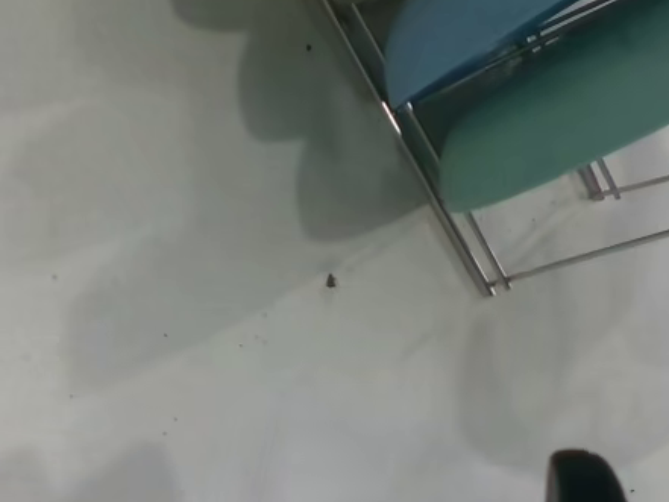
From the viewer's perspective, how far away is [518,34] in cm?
22.4

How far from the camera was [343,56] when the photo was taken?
328 millimetres

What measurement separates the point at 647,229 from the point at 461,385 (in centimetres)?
14.0

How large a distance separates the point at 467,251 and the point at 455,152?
0.255 ft

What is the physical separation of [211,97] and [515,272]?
0.14 m

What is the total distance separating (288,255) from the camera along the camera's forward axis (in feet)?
0.99

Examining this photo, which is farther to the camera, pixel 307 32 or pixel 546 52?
pixel 307 32

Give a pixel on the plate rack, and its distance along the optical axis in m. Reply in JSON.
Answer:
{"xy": [637, 243], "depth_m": 0.409}

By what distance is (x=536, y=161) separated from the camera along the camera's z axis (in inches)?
9.13

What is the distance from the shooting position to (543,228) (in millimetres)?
373

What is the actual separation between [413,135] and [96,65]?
0.11 meters

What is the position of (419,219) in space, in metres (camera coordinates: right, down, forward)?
(0.031, -0.012, 0.335)

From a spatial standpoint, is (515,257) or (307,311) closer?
(307,311)

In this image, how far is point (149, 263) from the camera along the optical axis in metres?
0.27

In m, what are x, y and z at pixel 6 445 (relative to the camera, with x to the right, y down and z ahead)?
(-0.082, 0.049, 0.240)

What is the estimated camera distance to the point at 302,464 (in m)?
0.29

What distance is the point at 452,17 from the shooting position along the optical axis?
234 millimetres

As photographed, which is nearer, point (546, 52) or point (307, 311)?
point (546, 52)
